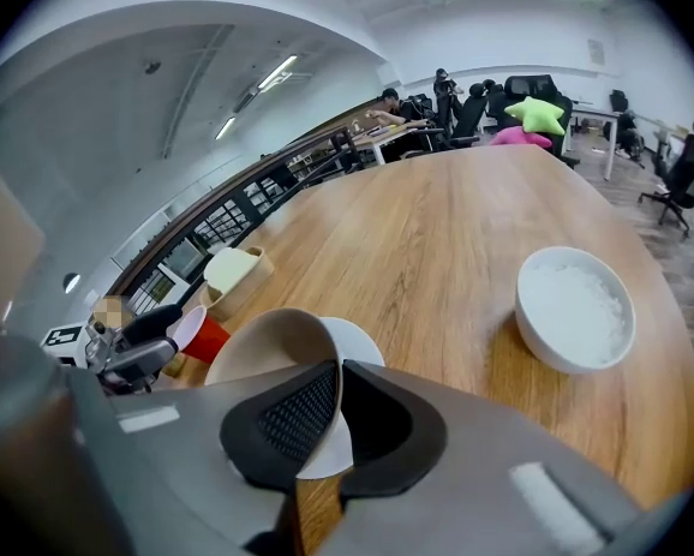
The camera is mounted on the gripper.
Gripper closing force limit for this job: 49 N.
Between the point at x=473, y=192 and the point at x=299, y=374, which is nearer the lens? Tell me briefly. Pretty sure it's the point at x=299, y=374.
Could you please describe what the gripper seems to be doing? It seems to be gripping a bowl by its rim, perhaps to pick it up or put it down.
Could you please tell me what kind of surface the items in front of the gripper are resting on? They are resting on a table with a wood-grain top.
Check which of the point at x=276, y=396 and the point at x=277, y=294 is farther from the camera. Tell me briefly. The point at x=277, y=294, it's more distant.
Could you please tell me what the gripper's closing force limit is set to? It is set to 49 N.
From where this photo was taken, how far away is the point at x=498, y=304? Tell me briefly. Looks like 14.3 centimetres.
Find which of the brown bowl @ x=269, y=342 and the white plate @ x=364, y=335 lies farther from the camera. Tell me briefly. The white plate lies farther out.
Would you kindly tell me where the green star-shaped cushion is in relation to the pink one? The green star-shaped cushion is on top of the pink one.
